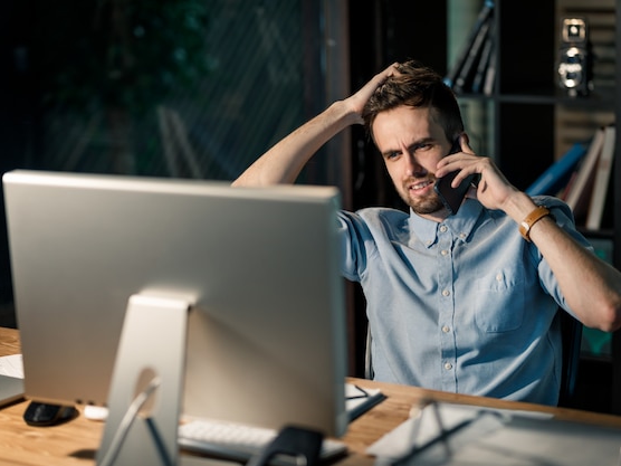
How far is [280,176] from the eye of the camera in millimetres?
2447

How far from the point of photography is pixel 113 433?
61.9 inches

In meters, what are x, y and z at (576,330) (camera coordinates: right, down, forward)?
(0.52, 0.19, 2.16)

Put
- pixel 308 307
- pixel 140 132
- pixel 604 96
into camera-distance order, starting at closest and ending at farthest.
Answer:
pixel 308 307
pixel 604 96
pixel 140 132

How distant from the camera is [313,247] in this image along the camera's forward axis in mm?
1427

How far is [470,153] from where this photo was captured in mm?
2248

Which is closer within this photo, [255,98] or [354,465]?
[354,465]

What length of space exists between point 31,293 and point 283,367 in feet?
1.38

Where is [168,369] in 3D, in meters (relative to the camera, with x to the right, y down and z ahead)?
(-0.19, 0.19, 1.53)

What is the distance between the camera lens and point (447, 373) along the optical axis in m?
2.22

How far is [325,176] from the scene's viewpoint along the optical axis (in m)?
3.81

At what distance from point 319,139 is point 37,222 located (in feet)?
3.25

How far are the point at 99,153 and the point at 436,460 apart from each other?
4827 millimetres

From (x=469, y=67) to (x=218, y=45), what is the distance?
2.54 metres

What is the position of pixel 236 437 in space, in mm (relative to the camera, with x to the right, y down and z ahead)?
(-114, 314, 1720)

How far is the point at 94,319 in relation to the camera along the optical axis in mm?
1618

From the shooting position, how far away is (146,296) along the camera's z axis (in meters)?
1.56

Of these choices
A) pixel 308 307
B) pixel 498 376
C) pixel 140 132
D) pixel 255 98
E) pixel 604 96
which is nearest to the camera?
pixel 308 307

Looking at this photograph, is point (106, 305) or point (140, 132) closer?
point (106, 305)

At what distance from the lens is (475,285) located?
221 cm

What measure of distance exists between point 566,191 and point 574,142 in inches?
15.8

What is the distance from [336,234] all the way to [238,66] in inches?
166

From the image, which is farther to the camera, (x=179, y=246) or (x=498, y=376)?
(x=498, y=376)
